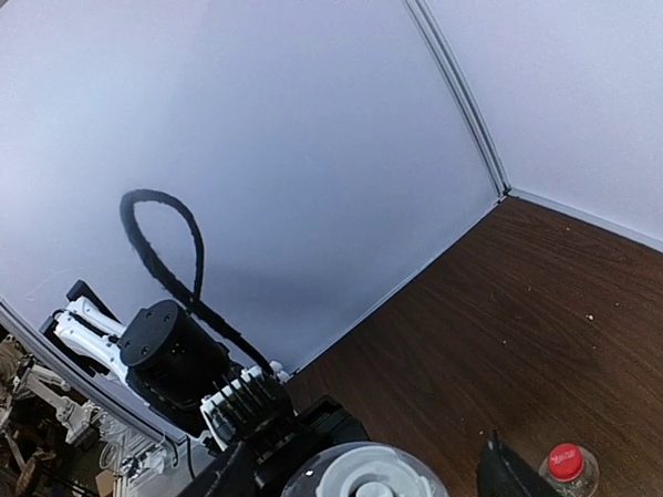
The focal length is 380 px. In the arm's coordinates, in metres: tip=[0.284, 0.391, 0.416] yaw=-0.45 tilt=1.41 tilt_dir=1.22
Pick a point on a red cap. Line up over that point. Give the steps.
Red cap: at (565, 458)
Spot straight below the gripper: (365, 464)
Gap right in the image ~ 0.056 m
Gap up in the image ~ 0.069 m
Image right, in the arm's axes = (cos(yaw), sin(yaw)) = (cos(-0.45), sin(-0.45)) = (0.900, -0.435)
Image up, in the arm's axes = (-sin(yaw), cos(yaw)) = (0.435, 0.900)
Move = gap right * image right + gap up * image up = 0.056 * (0.900, -0.435) + 0.069 * (0.435, 0.900) = (0.080, 0.038) m
Target = tip + move = (0.284, 0.391) + (0.080, 0.038) = (0.364, 0.429) m
Length of the move = sqrt(0.080**2 + 0.038**2) = 0.089 m
Lined up before moving (within 0.02 m)? 0.089 >= 0.02, so no
